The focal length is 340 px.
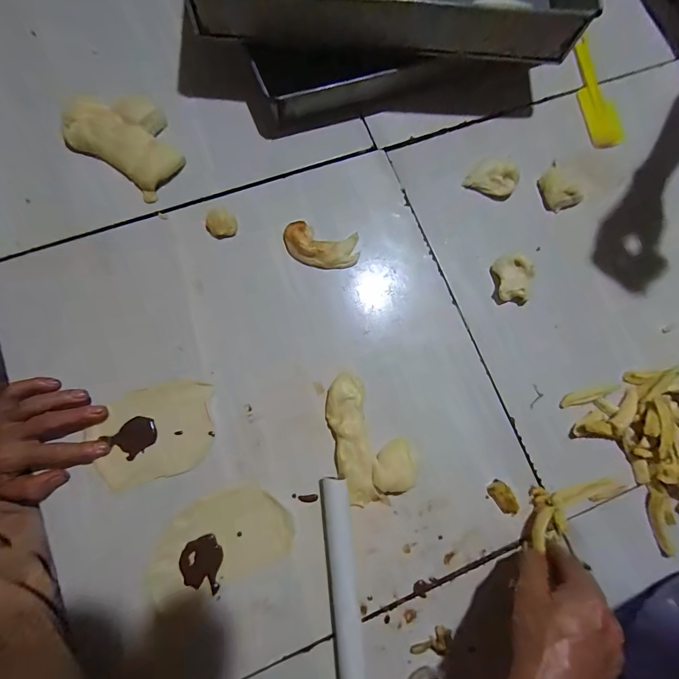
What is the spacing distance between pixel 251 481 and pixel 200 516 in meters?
0.059

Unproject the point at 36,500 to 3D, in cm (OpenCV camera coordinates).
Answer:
(-30.1, 16.0, 34.2)

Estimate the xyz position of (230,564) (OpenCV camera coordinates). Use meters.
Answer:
(-0.110, 0.228, 0.349)

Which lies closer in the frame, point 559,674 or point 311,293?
point 559,674

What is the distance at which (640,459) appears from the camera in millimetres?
390

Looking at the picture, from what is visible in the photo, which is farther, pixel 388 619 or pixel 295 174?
pixel 295 174

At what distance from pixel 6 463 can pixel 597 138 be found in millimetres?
838

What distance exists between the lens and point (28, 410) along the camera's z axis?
0.337 meters

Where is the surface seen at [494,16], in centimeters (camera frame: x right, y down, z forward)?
(17.8, -37.0, 39.4)

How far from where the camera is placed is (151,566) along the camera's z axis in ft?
1.116

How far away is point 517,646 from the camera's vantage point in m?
0.269

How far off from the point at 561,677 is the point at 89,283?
70.1 cm

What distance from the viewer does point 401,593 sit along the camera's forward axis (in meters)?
0.358

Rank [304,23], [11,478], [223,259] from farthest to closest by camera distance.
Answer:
1. [223,259]
2. [304,23]
3. [11,478]

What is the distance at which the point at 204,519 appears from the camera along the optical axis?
356 mm

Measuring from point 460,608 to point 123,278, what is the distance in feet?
2.060

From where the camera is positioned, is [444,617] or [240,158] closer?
[444,617]

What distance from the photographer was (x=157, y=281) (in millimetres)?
569

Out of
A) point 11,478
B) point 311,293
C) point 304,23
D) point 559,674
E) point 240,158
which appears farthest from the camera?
point 311,293

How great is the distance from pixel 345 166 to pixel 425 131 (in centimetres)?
12.1

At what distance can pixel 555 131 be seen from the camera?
0.508 meters

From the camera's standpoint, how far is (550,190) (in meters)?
0.446

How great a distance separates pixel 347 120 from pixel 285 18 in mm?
122
